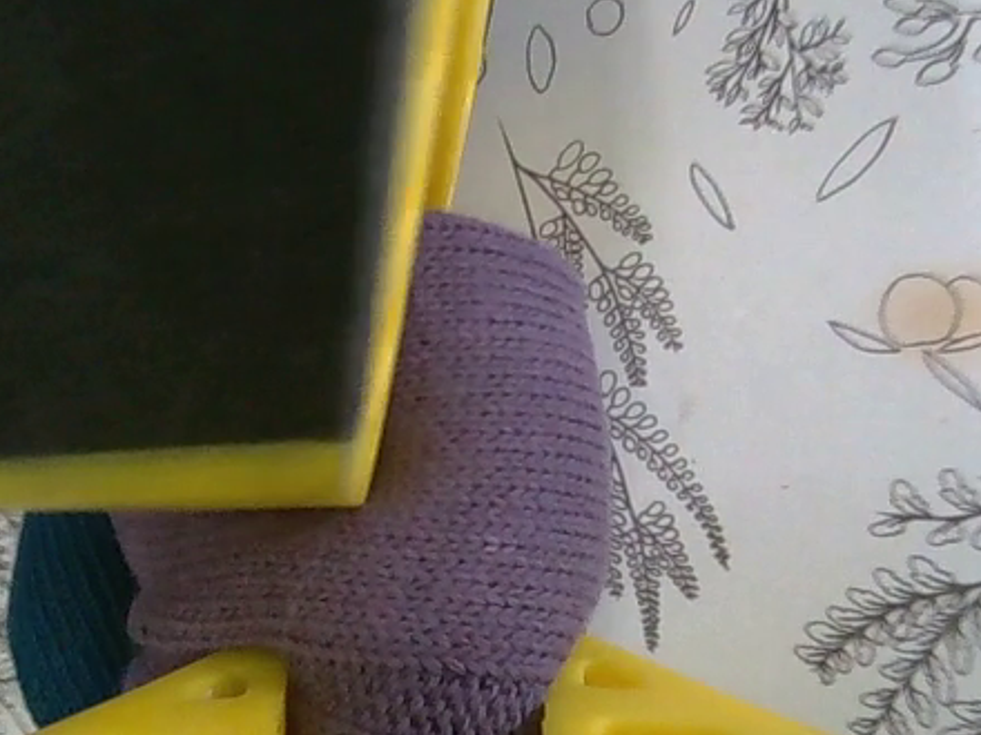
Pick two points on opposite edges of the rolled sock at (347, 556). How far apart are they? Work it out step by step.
Real span ≈ 5.3 cm
Edge pixels: (125, 556), (607, 556)
Apparent span = 607 - 125 = 482 px
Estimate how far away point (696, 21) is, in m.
0.12
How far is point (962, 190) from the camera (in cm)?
10.9
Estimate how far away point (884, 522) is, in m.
0.10
